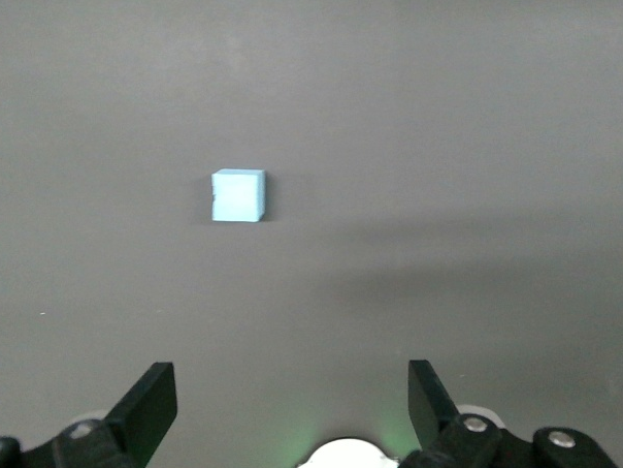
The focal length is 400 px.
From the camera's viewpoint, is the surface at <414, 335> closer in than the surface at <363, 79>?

Nope.

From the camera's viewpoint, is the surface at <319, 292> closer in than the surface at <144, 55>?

Nope.

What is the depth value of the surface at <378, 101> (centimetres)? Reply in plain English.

Depth: 54.4 cm.

